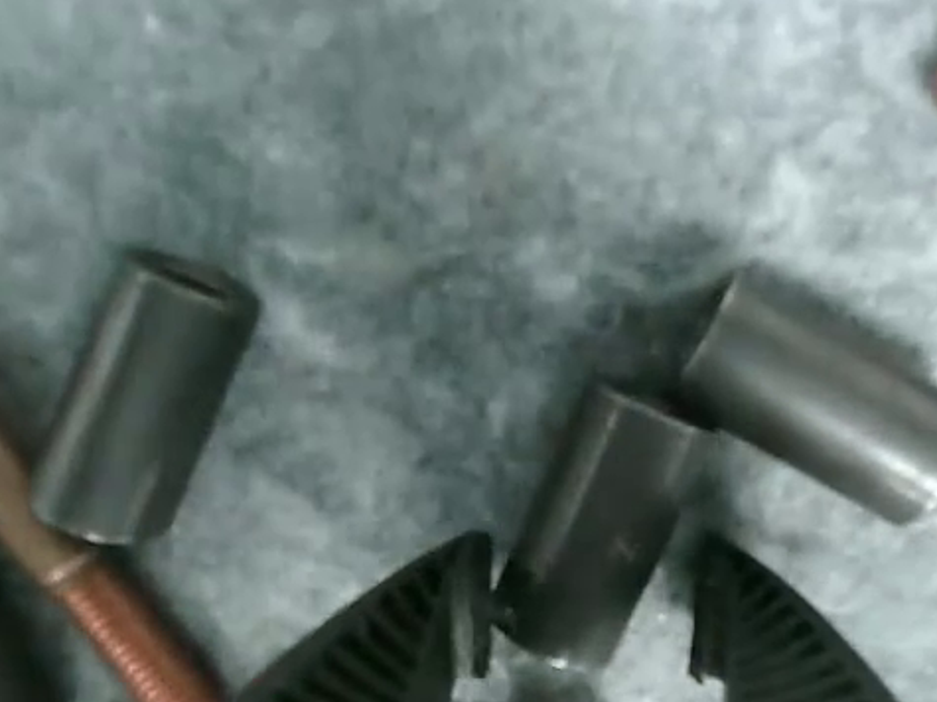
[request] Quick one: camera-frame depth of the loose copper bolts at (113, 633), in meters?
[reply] 0.118 m
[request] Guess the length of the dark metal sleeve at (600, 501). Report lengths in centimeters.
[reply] 3.4 cm
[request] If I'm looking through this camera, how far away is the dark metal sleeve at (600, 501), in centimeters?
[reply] 10.5 cm
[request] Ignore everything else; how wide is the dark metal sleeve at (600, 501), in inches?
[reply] 0.6 in
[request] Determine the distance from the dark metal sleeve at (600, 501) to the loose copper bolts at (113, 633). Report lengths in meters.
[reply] 0.068 m
